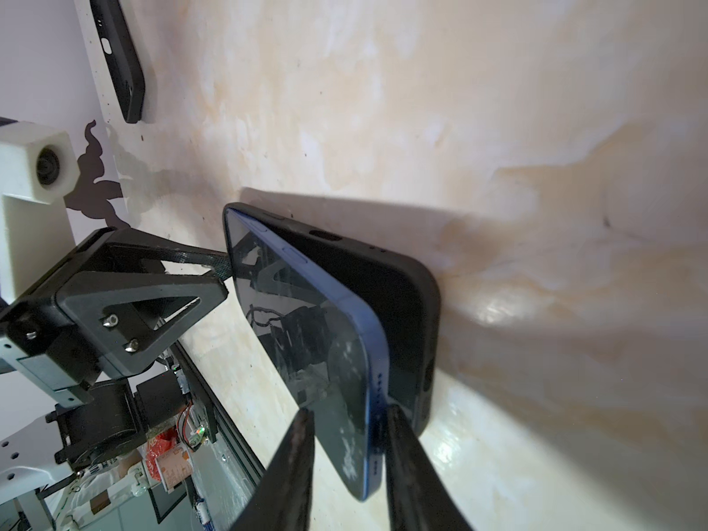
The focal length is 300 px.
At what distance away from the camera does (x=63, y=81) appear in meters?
0.49

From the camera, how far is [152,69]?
24.9cm

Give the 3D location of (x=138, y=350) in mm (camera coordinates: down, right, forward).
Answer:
(49, -135, 184)

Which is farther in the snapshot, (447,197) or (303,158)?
(303,158)

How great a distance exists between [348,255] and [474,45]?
0.226ft

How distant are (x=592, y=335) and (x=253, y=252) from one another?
0.13 metres

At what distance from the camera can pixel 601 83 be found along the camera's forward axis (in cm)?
5.9

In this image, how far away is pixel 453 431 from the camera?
0.363 feet

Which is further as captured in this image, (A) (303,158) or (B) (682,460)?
(A) (303,158)

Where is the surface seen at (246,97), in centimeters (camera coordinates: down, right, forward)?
(-8.3, -5.7, 15.2)

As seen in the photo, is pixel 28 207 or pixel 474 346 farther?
pixel 28 207

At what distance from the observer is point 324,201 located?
0.424ft

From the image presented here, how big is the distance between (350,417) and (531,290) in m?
0.06

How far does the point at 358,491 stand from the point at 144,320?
0.18 metres

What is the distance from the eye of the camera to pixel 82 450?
34.4 centimetres

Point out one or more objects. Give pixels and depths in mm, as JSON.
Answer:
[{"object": "phone case", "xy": [412, 294], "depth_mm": 95}]

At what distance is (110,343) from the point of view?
17.4 centimetres

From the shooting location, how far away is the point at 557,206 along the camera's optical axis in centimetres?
7.0
